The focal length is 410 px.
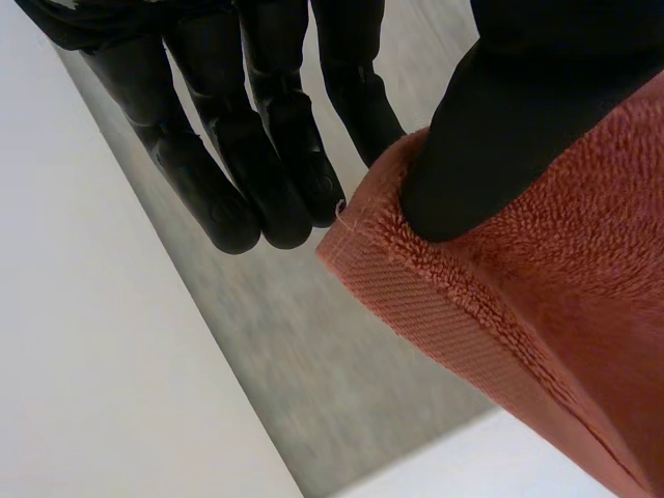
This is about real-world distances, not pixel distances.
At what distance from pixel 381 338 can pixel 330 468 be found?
236 millimetres

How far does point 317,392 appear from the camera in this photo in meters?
0.667

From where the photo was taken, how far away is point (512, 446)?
21.75 inches

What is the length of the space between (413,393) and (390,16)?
0.636 m

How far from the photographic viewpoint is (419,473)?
1.983 feet

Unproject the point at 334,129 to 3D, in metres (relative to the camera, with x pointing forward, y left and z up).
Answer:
(0.694, -0.003, 0.210)

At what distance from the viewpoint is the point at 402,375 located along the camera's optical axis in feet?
2.166

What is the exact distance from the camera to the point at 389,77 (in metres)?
0.698

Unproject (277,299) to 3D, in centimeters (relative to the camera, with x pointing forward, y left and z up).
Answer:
(66.2, 9.0, -7.6)

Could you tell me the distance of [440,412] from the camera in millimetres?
663

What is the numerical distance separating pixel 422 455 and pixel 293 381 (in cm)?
23.9

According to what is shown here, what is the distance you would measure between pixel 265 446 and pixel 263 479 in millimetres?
60

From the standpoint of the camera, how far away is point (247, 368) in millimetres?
672

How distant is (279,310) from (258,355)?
0.272ft

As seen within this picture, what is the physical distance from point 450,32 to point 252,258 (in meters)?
0.509

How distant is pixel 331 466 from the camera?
0.673 m

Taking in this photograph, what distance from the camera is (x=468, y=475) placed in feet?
1.781

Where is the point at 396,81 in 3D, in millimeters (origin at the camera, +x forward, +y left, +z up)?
(698, -110, 294)
